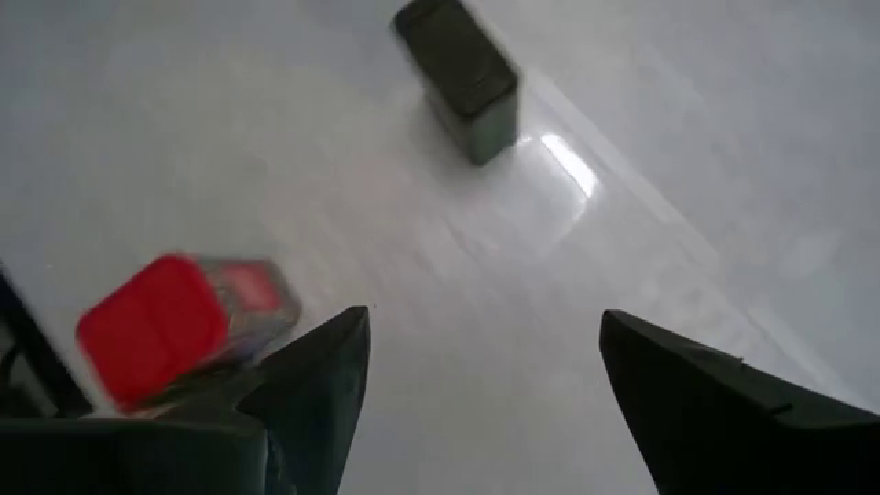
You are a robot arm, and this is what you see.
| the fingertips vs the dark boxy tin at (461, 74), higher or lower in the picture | Lower |
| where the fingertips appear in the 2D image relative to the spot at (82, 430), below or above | Above |
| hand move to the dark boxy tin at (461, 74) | Left: 0 cm, up: 6 cm and forward: 9 cm |
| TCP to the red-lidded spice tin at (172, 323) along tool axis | 7 cm |
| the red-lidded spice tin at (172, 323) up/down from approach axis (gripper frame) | Down: 4 cm |
